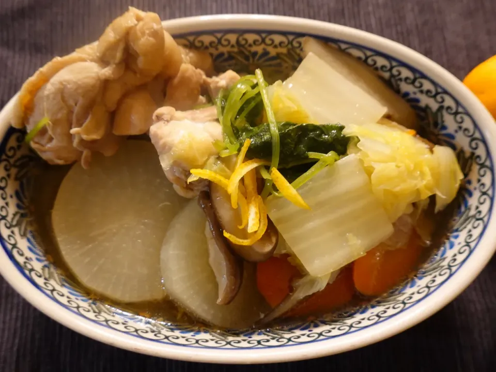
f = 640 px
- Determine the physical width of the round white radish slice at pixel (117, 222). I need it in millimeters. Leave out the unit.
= 72
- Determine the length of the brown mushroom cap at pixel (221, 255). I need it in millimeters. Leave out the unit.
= 46
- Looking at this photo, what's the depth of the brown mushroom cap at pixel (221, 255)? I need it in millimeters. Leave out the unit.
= 267
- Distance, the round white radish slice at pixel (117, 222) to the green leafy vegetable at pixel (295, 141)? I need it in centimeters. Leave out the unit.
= 9.1
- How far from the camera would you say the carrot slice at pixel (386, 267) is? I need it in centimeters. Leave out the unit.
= 27.3
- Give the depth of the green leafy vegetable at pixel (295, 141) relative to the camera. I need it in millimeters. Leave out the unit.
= 263
